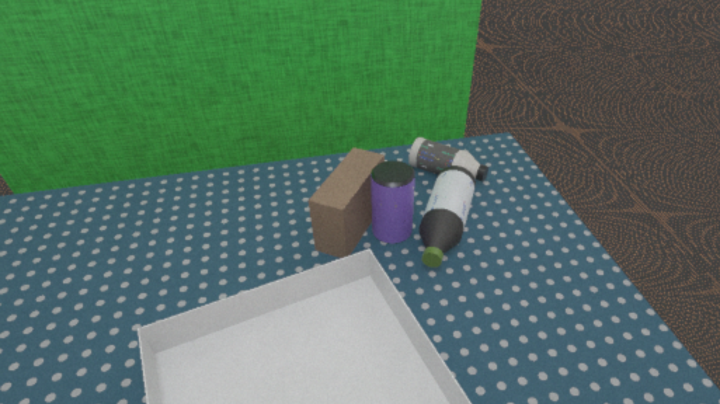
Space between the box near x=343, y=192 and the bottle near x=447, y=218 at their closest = 82 mm
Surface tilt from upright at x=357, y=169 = 90 deg
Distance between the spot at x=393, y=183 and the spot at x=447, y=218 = 99 mm
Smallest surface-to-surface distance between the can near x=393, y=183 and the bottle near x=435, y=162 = 131 mm
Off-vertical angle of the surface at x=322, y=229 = 0 deg
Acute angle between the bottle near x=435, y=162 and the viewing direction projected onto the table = 55 deg
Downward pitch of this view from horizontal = 39 deg
